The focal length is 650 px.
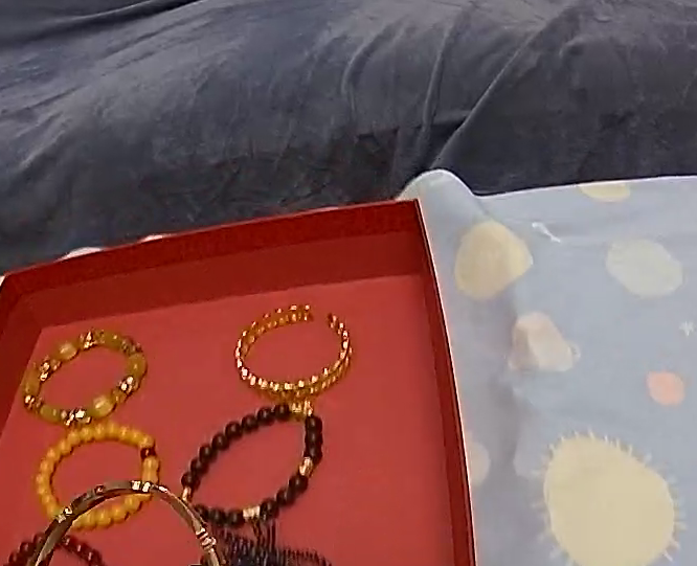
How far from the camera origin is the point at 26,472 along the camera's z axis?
0.940 ft

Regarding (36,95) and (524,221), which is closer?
(524,221)

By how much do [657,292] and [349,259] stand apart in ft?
0.554

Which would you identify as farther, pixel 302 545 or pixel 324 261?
pixel 324 261

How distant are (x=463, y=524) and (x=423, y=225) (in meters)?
0.149

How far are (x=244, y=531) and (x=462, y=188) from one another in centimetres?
23.3

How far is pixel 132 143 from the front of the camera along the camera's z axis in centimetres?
79.1

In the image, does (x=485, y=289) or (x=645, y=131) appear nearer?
(x=485, y=289)

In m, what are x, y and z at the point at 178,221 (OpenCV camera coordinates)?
(-0.224, -0.087, 0.851)

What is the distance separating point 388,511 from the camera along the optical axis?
24.8 cm

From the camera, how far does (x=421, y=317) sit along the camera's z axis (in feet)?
1.077

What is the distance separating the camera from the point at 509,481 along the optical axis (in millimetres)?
246

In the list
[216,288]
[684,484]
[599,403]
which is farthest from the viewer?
[216,288]

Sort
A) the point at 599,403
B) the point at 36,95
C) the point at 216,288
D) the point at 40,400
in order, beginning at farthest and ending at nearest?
the point at 36,95 > the point at 216,288 > the point at 40,400 > the point at 599,403

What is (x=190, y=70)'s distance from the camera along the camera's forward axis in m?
0.802

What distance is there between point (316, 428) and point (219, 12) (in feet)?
2.709

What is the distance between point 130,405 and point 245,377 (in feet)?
0.208

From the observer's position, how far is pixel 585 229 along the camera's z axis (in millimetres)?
369

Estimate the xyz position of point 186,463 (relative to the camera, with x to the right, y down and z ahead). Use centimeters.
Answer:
(-7.3, 8.2, 28.0)

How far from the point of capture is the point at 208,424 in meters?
0.296

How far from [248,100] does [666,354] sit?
0.615 metres

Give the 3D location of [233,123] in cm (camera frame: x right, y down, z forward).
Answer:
(-13.4, -20.1, 78.6)

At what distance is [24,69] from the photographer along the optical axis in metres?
1.012
